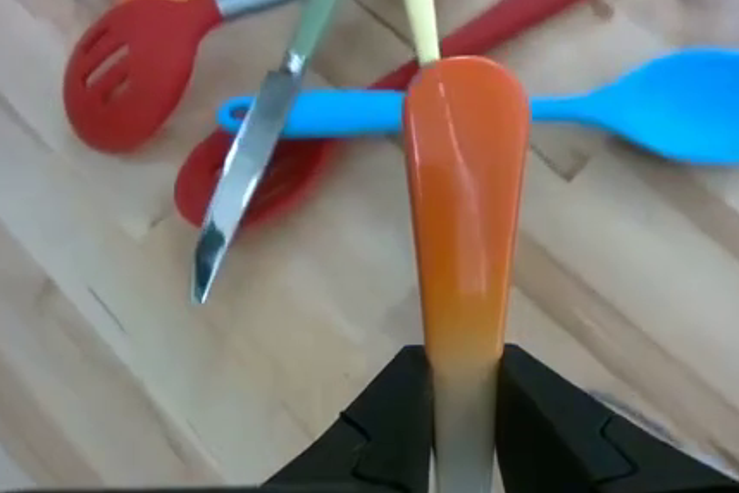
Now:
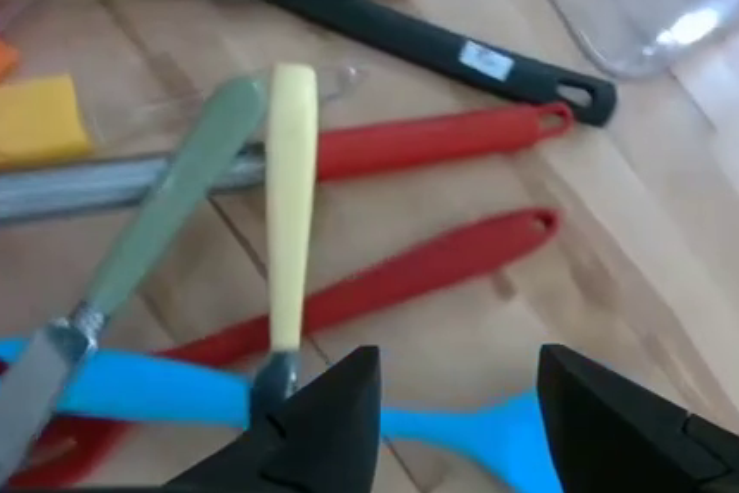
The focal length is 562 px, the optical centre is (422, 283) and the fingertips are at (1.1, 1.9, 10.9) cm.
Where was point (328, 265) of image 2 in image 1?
[455, 19]
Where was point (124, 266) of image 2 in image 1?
[308, 25]
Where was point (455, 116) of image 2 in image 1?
out of view
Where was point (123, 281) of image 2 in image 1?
[309, 35]
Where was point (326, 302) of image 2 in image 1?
[459, 39]
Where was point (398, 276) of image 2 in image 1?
[513, 9]
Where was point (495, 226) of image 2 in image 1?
out of view
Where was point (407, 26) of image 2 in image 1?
out of view
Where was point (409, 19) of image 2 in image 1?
out of view
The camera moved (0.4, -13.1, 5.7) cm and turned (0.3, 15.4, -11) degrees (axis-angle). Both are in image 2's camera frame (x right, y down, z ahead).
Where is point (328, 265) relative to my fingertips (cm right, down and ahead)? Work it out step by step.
In image 1: (455, 19)
Lens distortion: small
With the camera's turn undone = (455, 19) rotated by (-0.3, -15.4, 11) degrees = (354, 17)
Disparity in y = 17 - 265 = -248 px
Pixels from centre = 17 - 283 = -266 px
Depth = (focal length × move down - pixels from centre × move ahead) / disparity = (562 × (-13.1) - (-266) × 5.7) / (-248) = (-7362.2 - (-1516.2)) / (-248) = -5846 / (-248) = 23.6 cm
Right of the camera = (x - centre x) × depth / focal length = (328 - 422) × 23.6 / 562 = -3.9 cm
Down from the camera = (y - centre y) × depth / focal length = (265 - 283) × 23.6 / 562 = -0.8 cm
From the fingertips = (right, down, depth) - fingertips = (-3.9, -0.8, 23.6) - (1.1, 1.9, 10.9) = (-5.0, -2.7, 12.7) cm
Is that point where the fingertips would close? no
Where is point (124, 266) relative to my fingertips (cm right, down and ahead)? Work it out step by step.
In image 1: (308, 25)
Lens distortion: small
With the camera's turn undone = (308, 25) rotated by (-0.3, -15.4, 11) degrees = (197, -27)
Disparity in y = -27 - 266 = -293 px
Pixels from centre = -27 - 283 = -310 px
Depth = (focal length × move down - pixels from centre × move ahead) / disparity = (562 × (-13.1) - (-310) × 5.7) / (-293) = (-7362.2 - (-1767)) / (-293) = -5595.2 / (-293) = 19.1 cm
Right of the camera = (x - centre x) × depth / focal length = (124 - 422) × 19.1 / 562 = -10.1 cm
Down from the camera = (y - centre y) × depth / focal length = (266 - 283) × 19.1 / 562 = -0.6 cm
From the fingertips = (right, down, depth) - fingertips = (-10.1, -0.6, 19.1) - (1.1, 1.9, 10.9) = (-11.2, -2.5, 8.2) cm
Is that point where the fingertips would close? no
